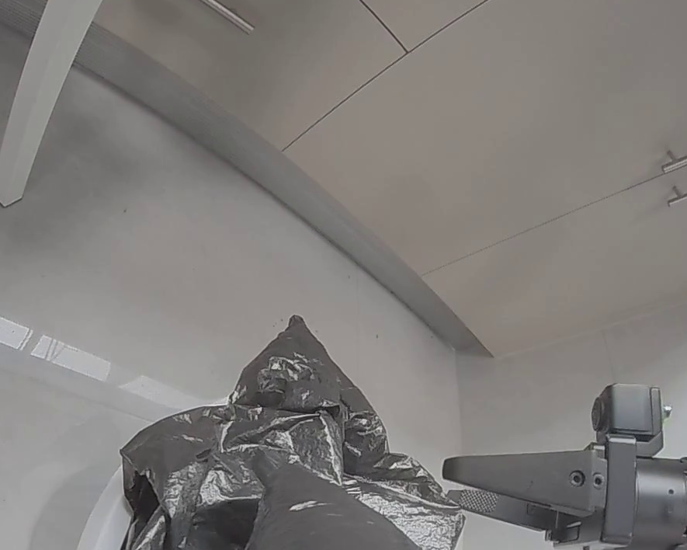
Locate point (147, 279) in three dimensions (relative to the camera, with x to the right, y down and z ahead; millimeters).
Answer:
(-232, -2, 452)

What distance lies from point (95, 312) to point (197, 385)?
5.92 inches

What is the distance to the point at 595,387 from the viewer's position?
87.6 centimetres

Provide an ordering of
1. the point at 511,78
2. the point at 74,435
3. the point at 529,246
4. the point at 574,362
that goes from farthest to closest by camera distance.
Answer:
the point at 574,362 → the point at 529,246 → the point at 511,78 → the point at 74,435

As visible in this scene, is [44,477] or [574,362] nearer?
[44,477]

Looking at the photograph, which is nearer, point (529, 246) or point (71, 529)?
point (71, 529)

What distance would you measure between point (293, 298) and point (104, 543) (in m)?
0.554

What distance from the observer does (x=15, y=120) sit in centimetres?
27.2

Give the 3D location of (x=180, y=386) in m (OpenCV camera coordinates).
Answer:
(-0.186, 0.125, 0.426)

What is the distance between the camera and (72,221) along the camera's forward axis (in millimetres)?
399

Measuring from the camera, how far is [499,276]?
32.19 inches

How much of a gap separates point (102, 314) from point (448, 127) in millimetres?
506

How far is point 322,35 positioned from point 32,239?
1.324ft

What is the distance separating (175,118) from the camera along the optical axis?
599mm

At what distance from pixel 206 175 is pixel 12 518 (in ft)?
1.771

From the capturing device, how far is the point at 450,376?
1085 millimetres

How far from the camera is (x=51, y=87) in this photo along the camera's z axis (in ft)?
0.861

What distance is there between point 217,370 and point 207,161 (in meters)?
0.349

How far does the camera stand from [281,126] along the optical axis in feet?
1.860

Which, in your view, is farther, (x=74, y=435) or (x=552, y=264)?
(x=552, y=264)

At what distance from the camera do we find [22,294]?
32.0 centimetres

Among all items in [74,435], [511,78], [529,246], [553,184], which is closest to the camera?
[74,435]

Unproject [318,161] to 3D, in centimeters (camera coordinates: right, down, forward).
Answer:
(-3.3, -17.0, 61.6)
